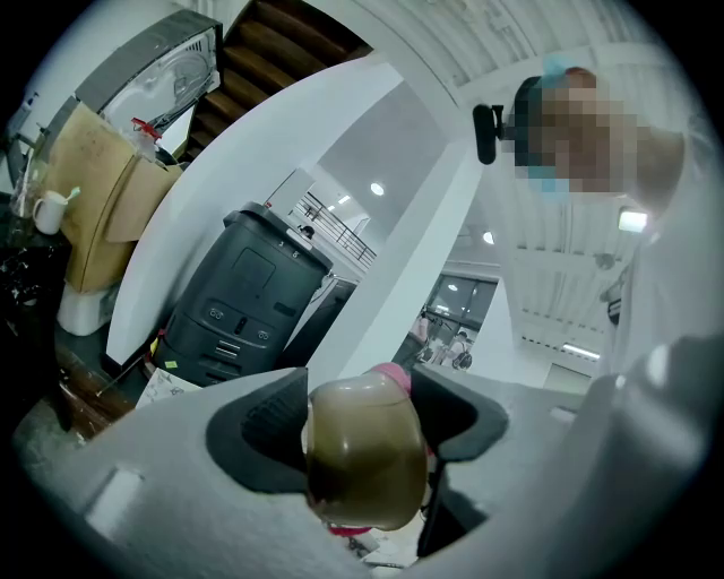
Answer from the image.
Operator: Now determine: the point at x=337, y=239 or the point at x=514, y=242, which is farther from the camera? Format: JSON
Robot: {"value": "point at x=337, y=239"}
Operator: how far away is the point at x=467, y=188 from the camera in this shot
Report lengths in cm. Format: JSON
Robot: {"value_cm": 81}
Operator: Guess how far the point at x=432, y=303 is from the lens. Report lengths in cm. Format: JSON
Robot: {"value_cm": 663}
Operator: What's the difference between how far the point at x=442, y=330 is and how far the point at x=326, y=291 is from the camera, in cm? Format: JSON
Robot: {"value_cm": 443}
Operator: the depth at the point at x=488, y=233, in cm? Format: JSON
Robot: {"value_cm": 430}
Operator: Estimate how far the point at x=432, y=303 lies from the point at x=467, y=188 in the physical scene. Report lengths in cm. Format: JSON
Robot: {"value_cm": 638}
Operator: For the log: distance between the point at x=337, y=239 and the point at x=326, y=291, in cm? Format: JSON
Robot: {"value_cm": 483}
